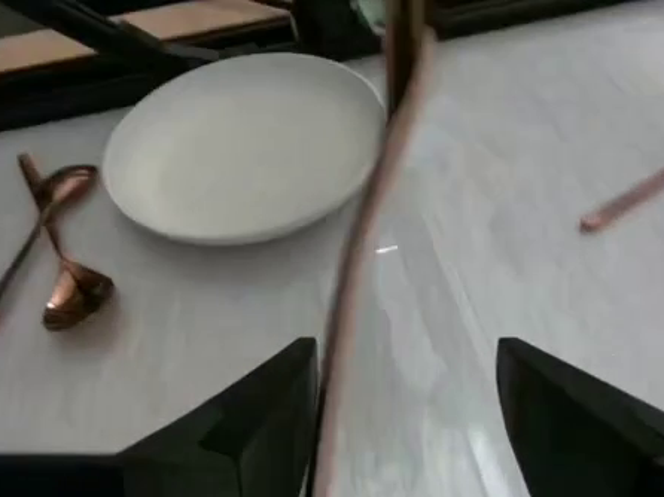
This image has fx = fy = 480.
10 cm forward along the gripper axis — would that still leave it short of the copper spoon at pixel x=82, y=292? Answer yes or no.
yes
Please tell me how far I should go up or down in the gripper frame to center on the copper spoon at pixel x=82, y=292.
For the arm to point straight at the copper spoon at pixel x=82, y=292, its up/down shift in the gripper's frame is 2.0 in down.
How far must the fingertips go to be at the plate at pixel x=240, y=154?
The fingertips are 11.0 in from the plate at pixel x=240, y=154.
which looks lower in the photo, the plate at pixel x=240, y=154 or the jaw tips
The jaw tips are lower in the photo.
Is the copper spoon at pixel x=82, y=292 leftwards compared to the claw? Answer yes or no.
yes
